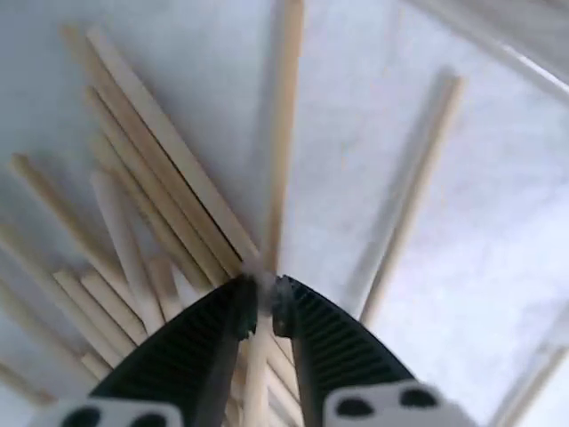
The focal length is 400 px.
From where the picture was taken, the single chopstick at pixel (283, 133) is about 107 millimetres away.
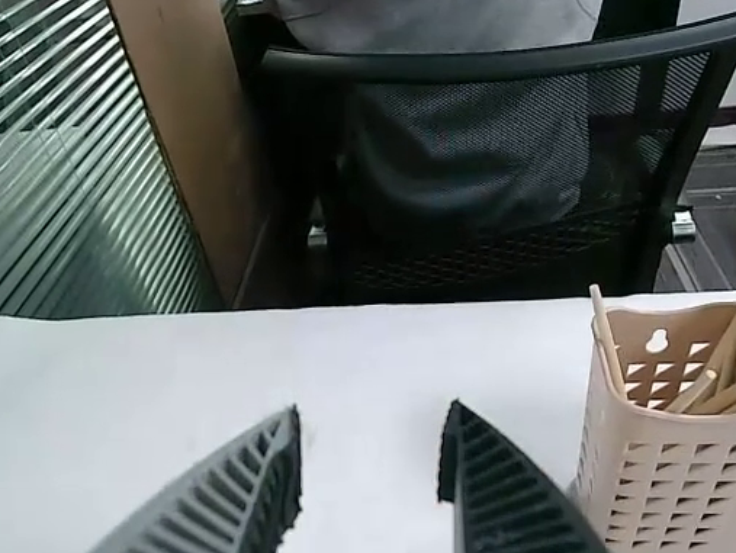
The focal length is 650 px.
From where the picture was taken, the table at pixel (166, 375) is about 589 millimetres away.
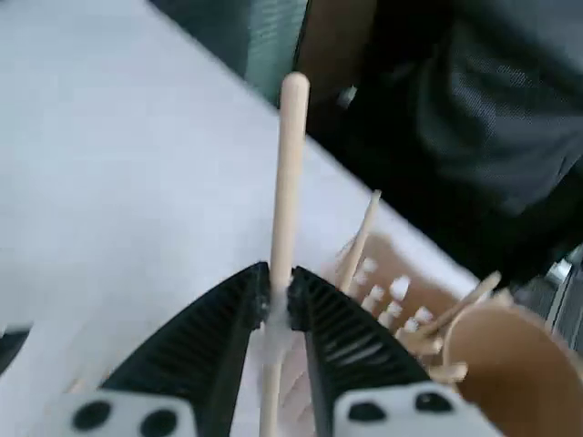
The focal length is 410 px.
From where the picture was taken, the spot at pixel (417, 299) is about 269 millimetres away.
